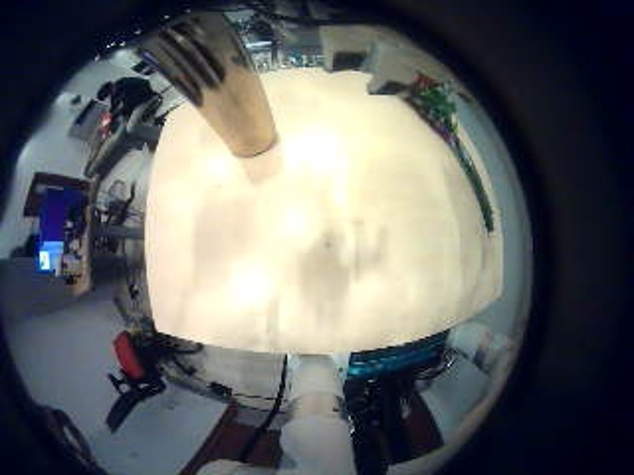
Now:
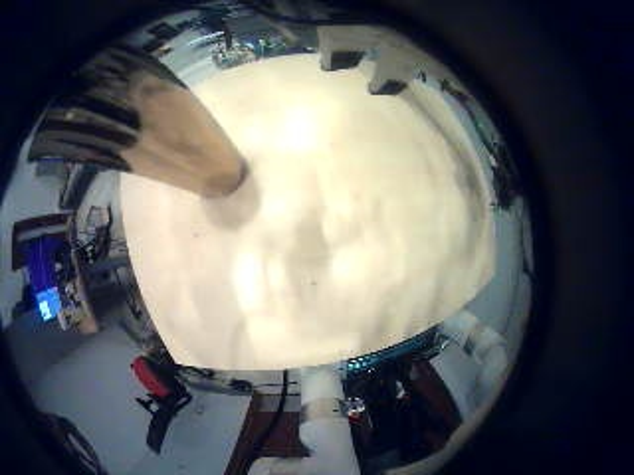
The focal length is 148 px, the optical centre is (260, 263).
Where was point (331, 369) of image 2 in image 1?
[332, 365]
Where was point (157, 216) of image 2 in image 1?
[186, 171]
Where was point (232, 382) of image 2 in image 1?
[212, 385]
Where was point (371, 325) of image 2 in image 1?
[383, 311]
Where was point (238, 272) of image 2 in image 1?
[252, 226]
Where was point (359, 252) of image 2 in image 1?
[375, 224]
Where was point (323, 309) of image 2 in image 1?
[334, 280]
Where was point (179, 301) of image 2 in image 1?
[182, 253]
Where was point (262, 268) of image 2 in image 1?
[277, 224]
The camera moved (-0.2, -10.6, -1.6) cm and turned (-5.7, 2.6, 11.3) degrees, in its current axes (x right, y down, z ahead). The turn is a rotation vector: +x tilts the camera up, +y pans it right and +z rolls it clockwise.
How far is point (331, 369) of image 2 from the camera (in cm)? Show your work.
Match in image 1: (332, 365)
Lens distortion: too large to triangulate
Depth ~ 28.8 cm
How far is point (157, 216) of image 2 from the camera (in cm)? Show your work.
Match in image 1: (186, 171)
Lens distortion: too large to triangulate
Depth ~ 28.6 cm
